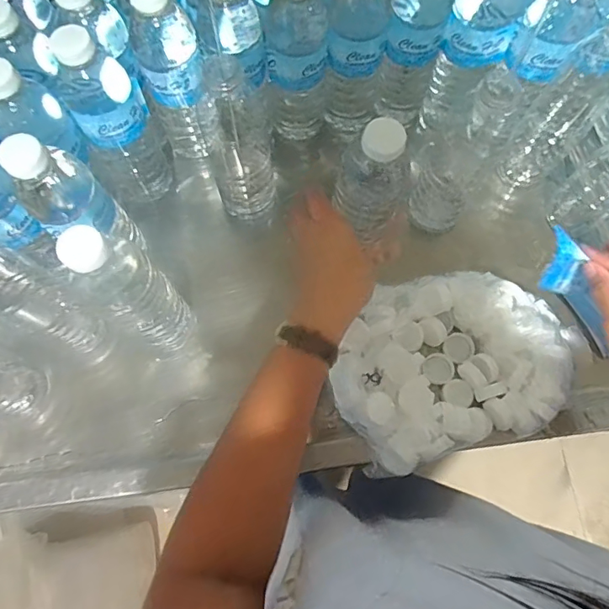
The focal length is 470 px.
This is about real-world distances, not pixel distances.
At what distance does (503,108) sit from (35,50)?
479 millimetres

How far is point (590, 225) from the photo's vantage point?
54.0cm

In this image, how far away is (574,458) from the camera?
1.29 meters

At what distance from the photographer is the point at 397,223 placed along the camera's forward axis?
547 millimetres

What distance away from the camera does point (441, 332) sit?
19.09 inches

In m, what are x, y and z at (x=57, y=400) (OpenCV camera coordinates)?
(-0.260, 0.101, 0.500)

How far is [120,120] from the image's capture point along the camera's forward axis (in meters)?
0.43

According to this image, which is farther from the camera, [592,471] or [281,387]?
[592,471]

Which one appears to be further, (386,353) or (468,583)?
(386,353)

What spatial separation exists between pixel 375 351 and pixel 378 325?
2.7 cm

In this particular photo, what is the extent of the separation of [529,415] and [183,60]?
467 mm

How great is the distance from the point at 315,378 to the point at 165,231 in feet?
0.95

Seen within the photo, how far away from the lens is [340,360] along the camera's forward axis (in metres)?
0.47

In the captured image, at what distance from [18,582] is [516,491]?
117.7cm

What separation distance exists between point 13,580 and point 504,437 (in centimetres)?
66.7

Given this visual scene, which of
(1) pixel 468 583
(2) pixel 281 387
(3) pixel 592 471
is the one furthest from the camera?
(3) pixel 592 471

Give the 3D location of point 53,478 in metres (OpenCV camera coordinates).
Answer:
(-0.246, 0.170, 0.465)

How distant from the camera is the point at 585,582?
0.25m

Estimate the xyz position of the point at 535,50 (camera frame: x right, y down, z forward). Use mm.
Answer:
(224, -246, 460)

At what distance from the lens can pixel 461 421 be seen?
447mm

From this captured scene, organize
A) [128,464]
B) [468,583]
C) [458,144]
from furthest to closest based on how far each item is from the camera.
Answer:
[458,144] → [128,464] → [468,583]

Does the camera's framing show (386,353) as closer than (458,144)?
Yes

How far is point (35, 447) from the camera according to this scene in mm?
481
